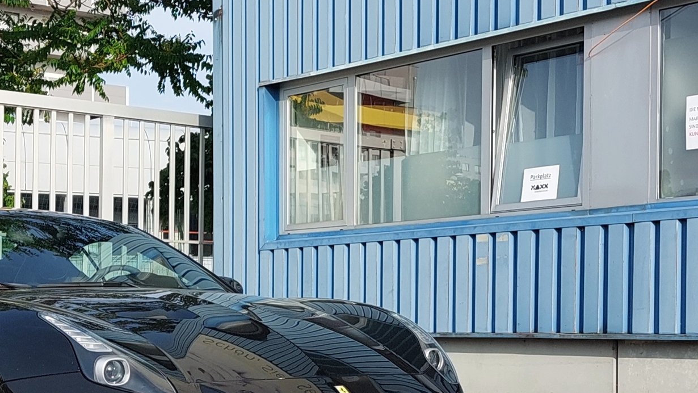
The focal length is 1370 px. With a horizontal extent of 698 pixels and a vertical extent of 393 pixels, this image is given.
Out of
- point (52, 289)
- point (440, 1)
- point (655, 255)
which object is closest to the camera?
point (52, 289)

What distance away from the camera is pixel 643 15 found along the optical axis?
29.8ft

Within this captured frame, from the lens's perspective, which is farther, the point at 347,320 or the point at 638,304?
the point at 638,304

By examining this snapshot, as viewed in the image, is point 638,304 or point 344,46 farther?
point 344,46

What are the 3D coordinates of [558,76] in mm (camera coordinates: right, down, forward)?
(1447, -830, 9721)

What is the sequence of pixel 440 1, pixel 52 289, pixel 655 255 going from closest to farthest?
pixel 52 289
pixel 655 255
pixel 440 1

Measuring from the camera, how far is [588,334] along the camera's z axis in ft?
29.9

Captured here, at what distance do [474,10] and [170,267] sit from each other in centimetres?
423

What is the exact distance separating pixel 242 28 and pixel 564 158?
3.77 meters

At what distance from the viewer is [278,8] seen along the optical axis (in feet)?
38.8

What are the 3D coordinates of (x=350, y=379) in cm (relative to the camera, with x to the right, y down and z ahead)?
(0, 67, 505)

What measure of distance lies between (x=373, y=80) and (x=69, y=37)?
33.7 ft

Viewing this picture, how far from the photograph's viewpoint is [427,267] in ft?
33.9

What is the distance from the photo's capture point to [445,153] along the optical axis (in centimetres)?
1045

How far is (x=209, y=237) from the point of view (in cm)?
1322

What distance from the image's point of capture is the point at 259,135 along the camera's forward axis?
38.9ft

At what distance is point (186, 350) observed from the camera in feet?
16.2

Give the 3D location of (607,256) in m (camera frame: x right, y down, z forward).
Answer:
(1.67, 0.39, 9.08)

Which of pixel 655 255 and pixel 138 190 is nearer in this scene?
pixel 655 255

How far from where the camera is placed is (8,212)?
6756 mm

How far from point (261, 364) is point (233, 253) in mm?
7196

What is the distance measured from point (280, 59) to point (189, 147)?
1.51 m

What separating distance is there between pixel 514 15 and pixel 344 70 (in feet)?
6.07
